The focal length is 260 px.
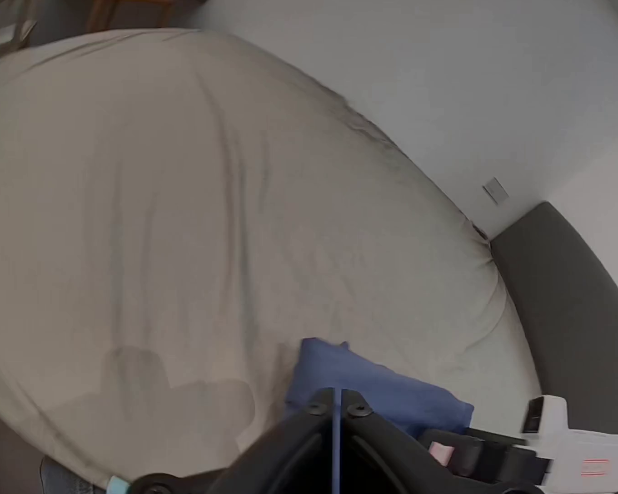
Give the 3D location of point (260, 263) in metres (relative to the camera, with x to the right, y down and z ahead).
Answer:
(-0.055, 0.018, 0.290)

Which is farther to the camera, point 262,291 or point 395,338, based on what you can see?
point 395,338

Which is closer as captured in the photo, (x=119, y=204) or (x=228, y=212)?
(x=119, y=204)

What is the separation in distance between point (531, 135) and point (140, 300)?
167.4cm

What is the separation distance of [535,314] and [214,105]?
1.45 meters

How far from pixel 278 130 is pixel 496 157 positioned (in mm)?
1262

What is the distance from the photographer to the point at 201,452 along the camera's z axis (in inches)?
5.57

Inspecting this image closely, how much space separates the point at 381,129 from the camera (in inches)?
49.70

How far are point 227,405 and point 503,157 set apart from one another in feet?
5.25

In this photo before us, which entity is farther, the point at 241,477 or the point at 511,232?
the point at 511,232

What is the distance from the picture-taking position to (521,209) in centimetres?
121.7

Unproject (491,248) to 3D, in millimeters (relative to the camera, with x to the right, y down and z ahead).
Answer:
(1103, -17, 1310)

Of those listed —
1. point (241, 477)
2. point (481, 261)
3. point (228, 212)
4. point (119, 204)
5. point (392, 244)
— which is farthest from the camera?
point (481, 261)

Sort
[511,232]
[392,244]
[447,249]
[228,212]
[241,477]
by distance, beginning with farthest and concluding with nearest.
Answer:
[511,232] → [447,249] → [392,244] → [228,212] → [241,477]

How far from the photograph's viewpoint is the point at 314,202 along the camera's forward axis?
17.13 inches

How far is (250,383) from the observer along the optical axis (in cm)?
19.9

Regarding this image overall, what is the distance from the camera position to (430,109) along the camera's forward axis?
112.5 centimetres

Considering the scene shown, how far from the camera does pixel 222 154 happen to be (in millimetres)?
377

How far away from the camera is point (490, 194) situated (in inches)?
49.28

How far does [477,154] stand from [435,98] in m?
0.38

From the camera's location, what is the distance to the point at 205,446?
0.15 metres

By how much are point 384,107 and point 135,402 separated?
144.2cm

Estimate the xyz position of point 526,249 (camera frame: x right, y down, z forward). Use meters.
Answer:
(1.240, -0.025, 1.130)
